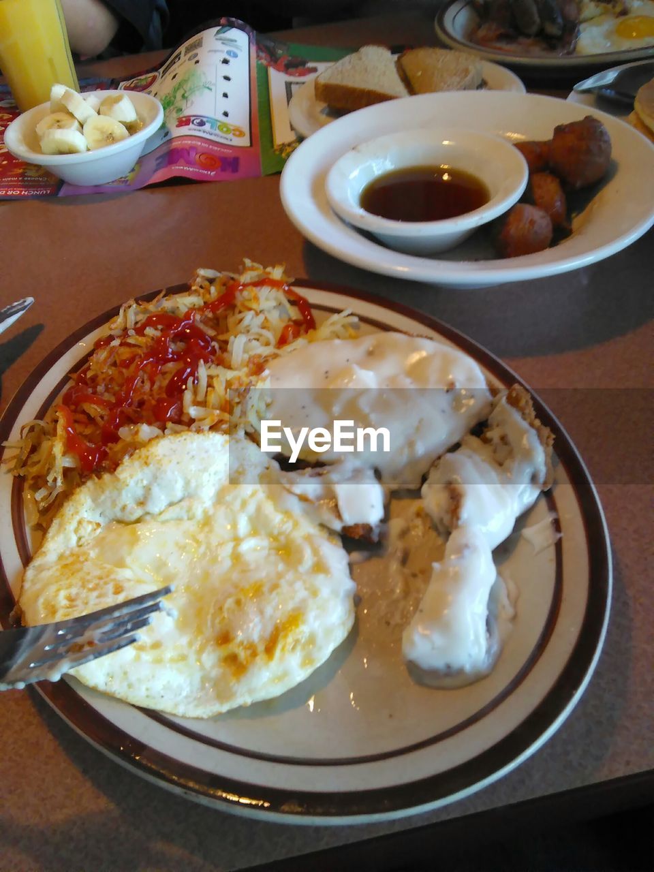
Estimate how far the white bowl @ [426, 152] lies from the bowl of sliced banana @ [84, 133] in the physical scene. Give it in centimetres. 23.8cm
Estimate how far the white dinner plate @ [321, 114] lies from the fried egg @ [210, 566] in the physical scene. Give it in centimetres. 37.9cm
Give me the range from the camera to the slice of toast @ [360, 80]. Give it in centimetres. 53.1cm
